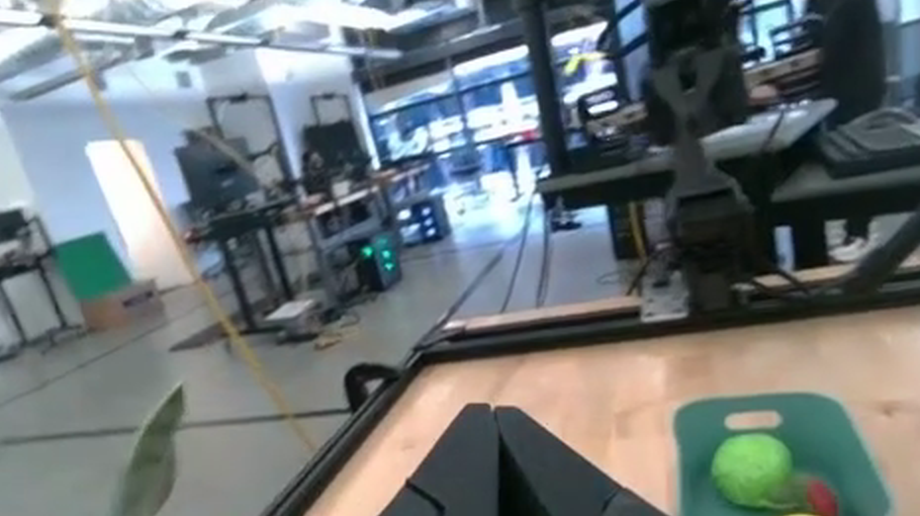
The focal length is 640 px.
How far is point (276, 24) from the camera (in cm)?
503.1
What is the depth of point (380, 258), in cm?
468.5
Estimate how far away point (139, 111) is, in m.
4.88
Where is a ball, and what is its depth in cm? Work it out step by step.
Position in the image: (754, 457)
Endpoints: (723, 495), (778, 441)
Size in pixels = √((778 − 723)² + (495 − 441)²) = 77 px
True size ≈ 4.8 cm
Depth = focal length × true size / size in pixels = 640 × 4.8 / 77 = 39.9 cm
